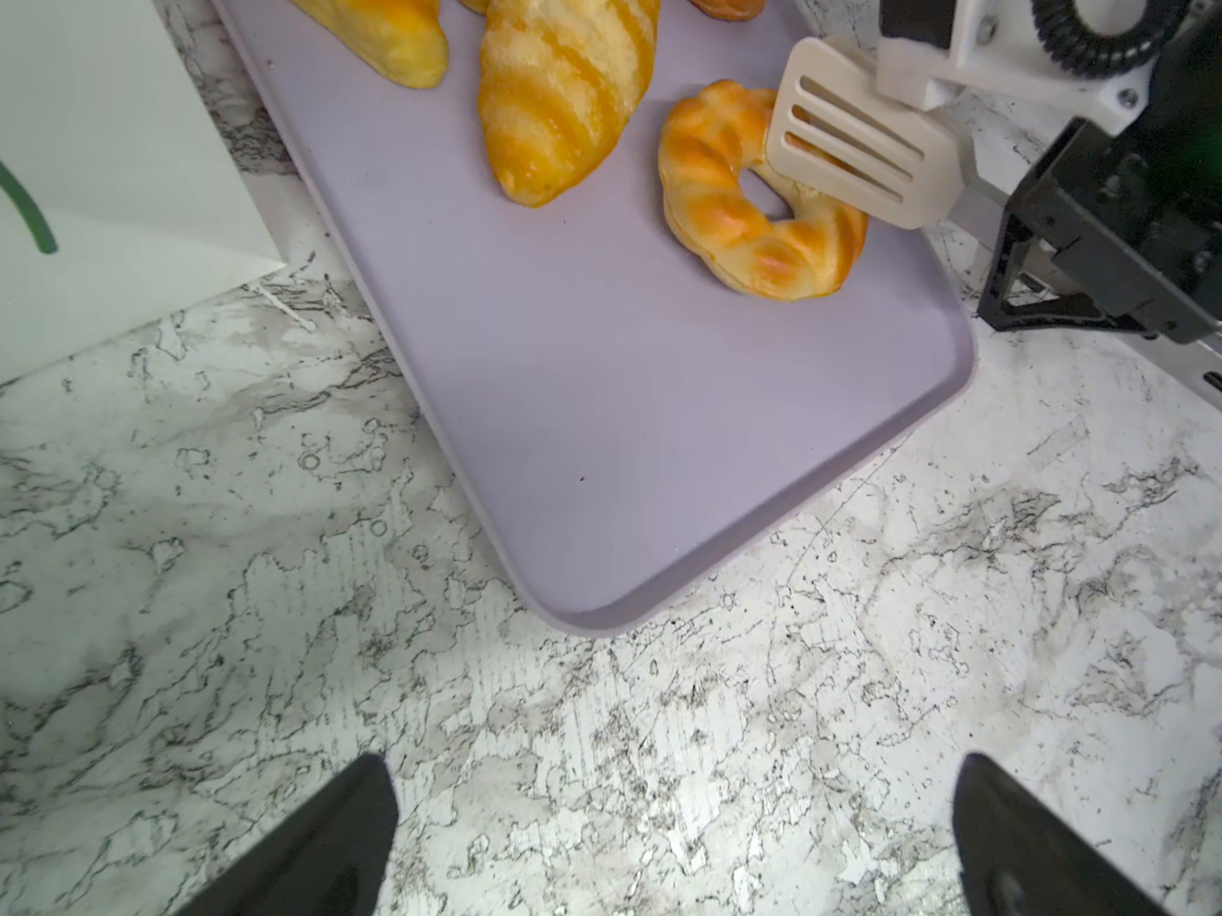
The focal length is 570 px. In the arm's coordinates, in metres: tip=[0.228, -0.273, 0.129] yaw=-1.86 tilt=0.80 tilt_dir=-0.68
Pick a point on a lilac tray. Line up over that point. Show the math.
Lilac tray: at (623, 422)
Spot straight below the gripper: (536, 700)
Gap right in the picture ≈ 0.030 m
Gap up in the picture ≈ 0.100 m
Picture right, in the arm's axes = (cos(yaw), sin(yaw)) = (cos(-1.86), sin(-1.86)) = (-0.285, -0.958)
Picture up, in the arm's axes = (-sin(yaw), cos(yaw)) = (0.958, -0.285)
Move = gap right × picture right + gap up × picture up = 0.030 × (-0.285, -0.958) + 0.100 × (0.958, -0.285) = (0.087, -0.057) m
New position = tip + move = (0.228, -0.273) + (0.087, -0.057) = (0.315, -0.330) m
Distance to move = √(0.087² + (-0.057)²) = 0.104 m
Already lined up (within 0.02 m)? 0.104 ≥ 0.02, so no
